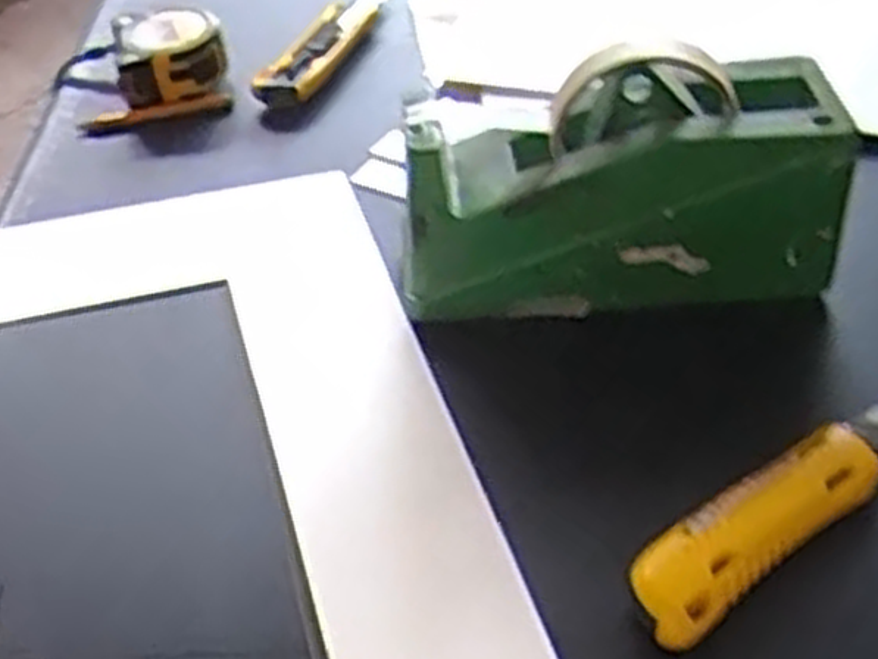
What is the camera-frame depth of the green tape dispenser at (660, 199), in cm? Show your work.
Edges: (405, 165), (861, 145)
Actual size across the view ≈ 21.1 cm
Size in pixels = √((861 - 405)² + (165 - 145)²) = 456 px
Focal length ≈ 1160 px
Distance = focal length × actual size / size in pixels = 1160 × 21.1 / 456 = 53.7 cm
